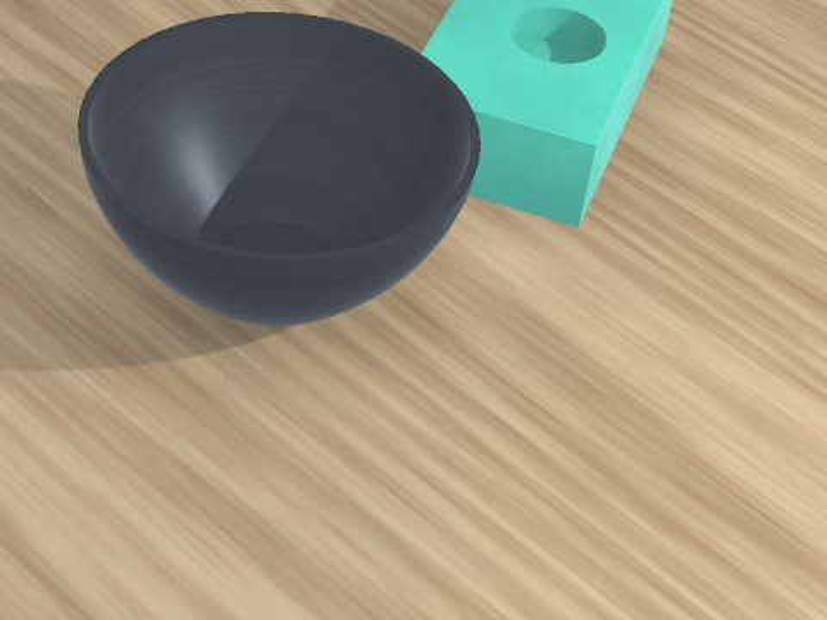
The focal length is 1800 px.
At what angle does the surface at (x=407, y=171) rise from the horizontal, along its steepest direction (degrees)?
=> ~58°.
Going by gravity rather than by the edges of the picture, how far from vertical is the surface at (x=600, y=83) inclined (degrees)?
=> ~90°.
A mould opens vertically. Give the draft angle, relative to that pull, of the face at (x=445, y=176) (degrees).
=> ~23°.
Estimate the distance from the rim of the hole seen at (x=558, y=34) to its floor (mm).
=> ~16 mm.
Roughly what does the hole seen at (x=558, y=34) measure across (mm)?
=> ~39 mm.
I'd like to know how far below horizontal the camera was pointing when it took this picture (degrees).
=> ~43°.
